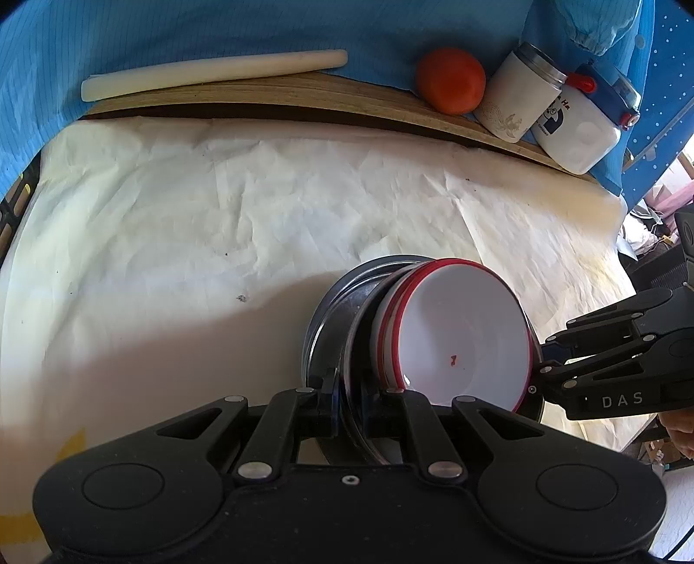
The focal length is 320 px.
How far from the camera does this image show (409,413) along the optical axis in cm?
8.7

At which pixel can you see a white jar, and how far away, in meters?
(516,96), 0.245 meters

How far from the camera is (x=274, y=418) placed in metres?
0.08

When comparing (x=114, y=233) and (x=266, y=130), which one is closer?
(x=114, y=233)

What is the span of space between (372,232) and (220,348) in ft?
0.49

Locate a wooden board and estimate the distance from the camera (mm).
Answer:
(277, 93), 221 mm

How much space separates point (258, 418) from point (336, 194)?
0.727 feet

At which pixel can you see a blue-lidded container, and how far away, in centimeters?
(581, 126), 26.2 centimeters

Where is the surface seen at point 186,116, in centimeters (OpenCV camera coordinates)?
(-15.4, -17.1, 24.1)

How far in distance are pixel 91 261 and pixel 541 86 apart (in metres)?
0.41

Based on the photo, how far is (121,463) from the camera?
0.05 m

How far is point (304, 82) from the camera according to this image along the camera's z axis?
0.23 meters

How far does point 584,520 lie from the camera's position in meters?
0.04

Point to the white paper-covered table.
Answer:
(173, 243)

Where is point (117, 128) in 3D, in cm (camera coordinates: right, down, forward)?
(-20.6, -15.1, 20.1)

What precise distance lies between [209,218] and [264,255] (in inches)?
2.10

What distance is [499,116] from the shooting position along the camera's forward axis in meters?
0.27

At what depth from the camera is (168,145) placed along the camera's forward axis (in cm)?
23.8

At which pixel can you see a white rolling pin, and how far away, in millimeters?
(208, 72), 190 millimeters

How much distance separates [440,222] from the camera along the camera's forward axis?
290 mm

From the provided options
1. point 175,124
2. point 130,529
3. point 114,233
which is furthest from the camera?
point 175,124

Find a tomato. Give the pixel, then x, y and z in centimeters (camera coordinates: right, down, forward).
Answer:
[450,80], at (9.2, -20.0, 23.8)

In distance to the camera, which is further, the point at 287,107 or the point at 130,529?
the point at 287,107
